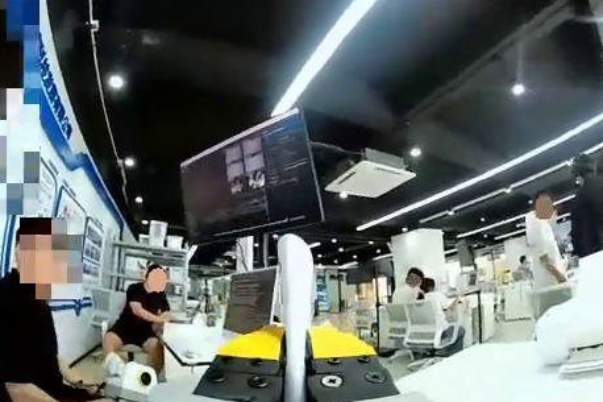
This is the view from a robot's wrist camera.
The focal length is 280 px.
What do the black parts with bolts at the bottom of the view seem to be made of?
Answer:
They look like hard plastic or coated metal.
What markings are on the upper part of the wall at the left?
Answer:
There are large blue characters on a white background.
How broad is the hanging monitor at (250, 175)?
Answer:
33.6 centimeters
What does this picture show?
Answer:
It shows an open-plan office or lab with a dark ceiling, several people sitting or standing around workstations, a raised screen, and a black and yellow gripper in the foreground.
